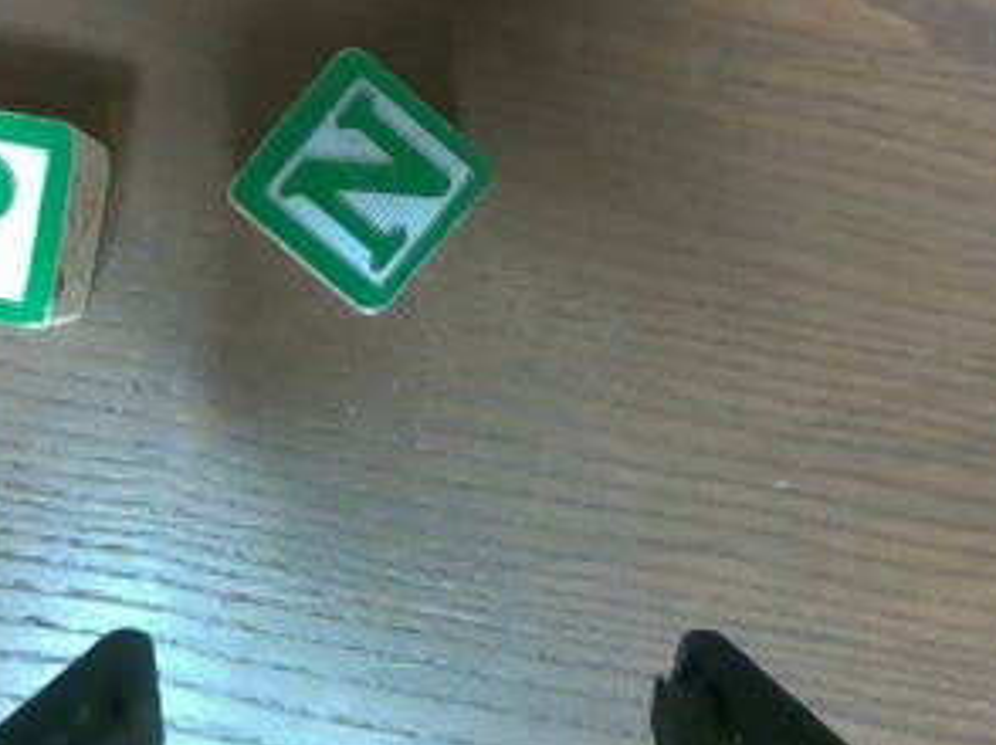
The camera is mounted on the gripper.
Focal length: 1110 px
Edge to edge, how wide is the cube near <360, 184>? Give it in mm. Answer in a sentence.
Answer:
The cube near <360, 184> measures 29 mm across.
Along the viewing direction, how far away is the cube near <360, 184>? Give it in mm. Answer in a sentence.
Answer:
The camera sees the cube near <360, 184> at a depth of 162 mm.
